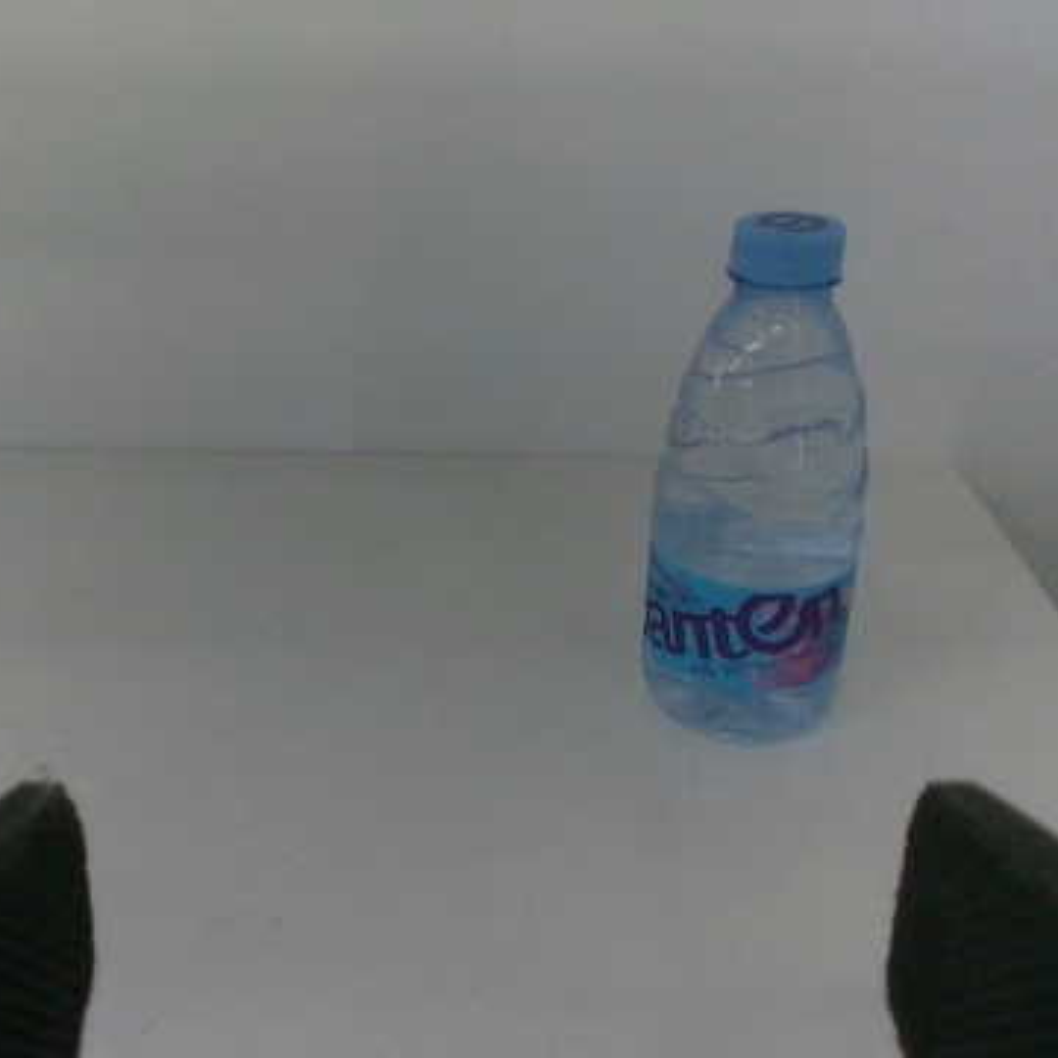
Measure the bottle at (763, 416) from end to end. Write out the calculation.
Actual size ≈ 16.9 cm
Edges: (742, 740), (777, 212)
Apparent size = √((777 - 742)² + (740 - 212)²) = 529 px
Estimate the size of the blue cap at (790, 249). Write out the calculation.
Actual size ≈ 3.0 cm
Edges: (733, 249), (841, 249)
Apparent size = 841 - 733 = 108 px
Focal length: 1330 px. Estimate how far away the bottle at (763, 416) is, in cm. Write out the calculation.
Distance from the camera = focal length · actual size / apparent size = 1330 · 16.9 / 529 = 42.5 cm
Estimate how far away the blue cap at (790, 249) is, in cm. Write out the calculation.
Distance from the camera = focal length · actual size / apparent size = 1330 · 3.0 / 108 = 36.9 cm
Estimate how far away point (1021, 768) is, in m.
0.44
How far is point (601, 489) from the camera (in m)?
0.62
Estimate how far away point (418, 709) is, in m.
0.46
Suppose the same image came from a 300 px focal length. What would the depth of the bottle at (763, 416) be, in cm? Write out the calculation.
Distance from the camera = focal length · actual size / apparent size = 300 · 16.9 / 529 = 9.6 cm
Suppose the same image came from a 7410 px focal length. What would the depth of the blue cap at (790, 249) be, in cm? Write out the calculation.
Distance from the camera = focal length · actual size / apparent size = 7410 · 3.0 / 108 = 205.8 cm
